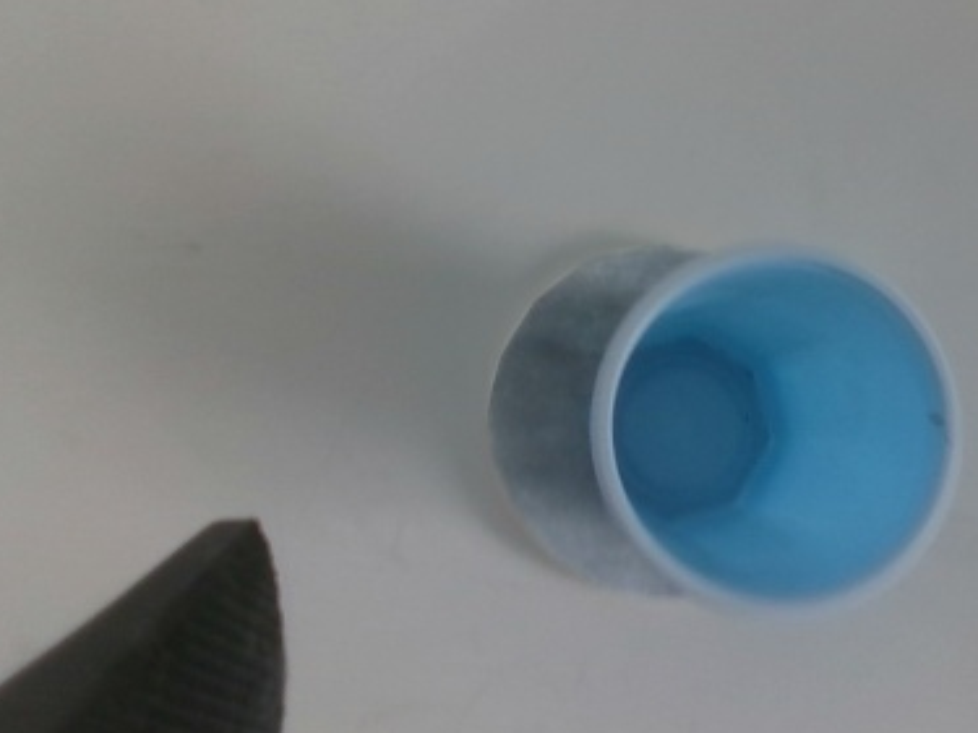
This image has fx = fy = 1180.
> Given the gripper's current pointing direction, how far ahead of the fingertips is the cup @ x=778, y=429 (millimeters)? A rough figure will do. Digits only.
152
> Looking at the image, how far left or right of the fingertips is the cup @ x=778, y=429 (millimeters)? A rough figure will do. Digits only. Use signs: + is right.
37
